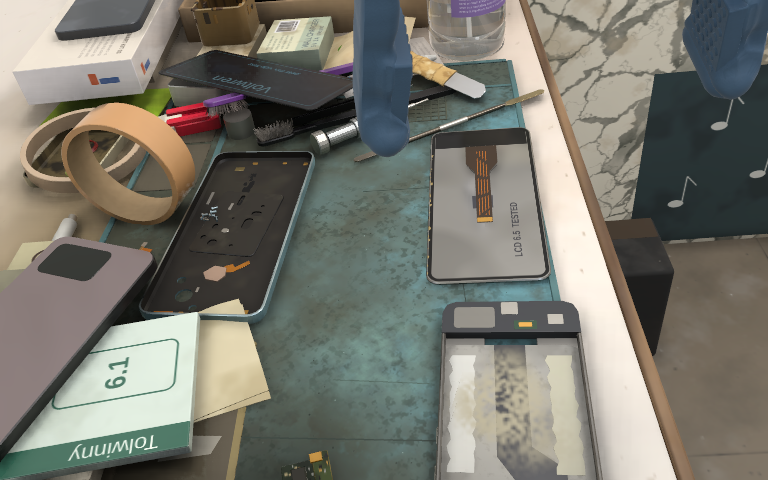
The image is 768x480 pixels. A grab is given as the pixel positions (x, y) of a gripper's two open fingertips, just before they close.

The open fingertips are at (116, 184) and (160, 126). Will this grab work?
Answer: Yes

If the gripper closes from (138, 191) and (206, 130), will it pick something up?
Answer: Yes

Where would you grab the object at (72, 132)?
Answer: [[148, 179], [181, 134]]

